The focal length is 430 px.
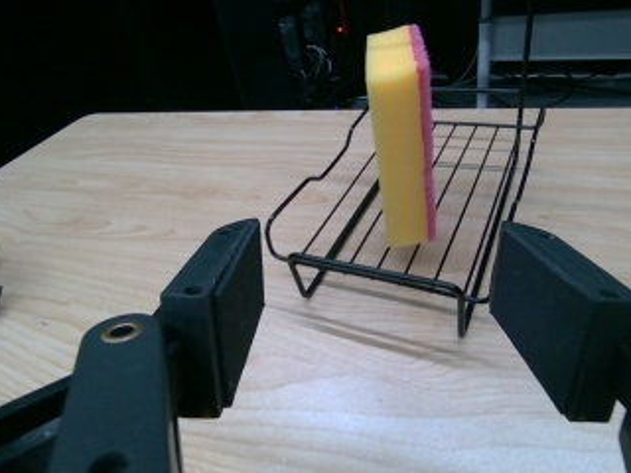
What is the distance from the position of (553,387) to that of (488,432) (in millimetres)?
152

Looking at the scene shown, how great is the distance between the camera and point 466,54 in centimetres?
178.7

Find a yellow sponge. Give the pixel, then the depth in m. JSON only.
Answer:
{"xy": [399, 133], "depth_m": 0.214}

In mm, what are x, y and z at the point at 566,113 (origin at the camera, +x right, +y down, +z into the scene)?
(245, -120, 400)

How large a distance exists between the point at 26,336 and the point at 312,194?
0.251 m

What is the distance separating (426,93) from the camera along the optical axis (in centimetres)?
20.1

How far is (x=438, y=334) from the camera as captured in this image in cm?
25.0

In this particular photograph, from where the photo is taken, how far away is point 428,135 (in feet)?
0.704

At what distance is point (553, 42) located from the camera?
1.338 metres

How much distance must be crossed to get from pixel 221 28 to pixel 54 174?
103.6 cm

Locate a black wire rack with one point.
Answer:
(478, 182)

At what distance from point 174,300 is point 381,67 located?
6.79 inches

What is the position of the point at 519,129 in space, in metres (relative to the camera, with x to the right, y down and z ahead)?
(0.166, -0.088, 0.338)

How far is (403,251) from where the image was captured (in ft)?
1.019

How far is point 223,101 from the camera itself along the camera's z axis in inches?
65.27

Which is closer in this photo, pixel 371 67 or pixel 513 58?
pixel 371 67

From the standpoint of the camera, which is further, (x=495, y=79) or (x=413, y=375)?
(x=495, y=79)

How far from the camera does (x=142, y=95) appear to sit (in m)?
1.503

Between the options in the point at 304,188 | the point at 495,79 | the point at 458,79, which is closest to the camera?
the point at 304,188
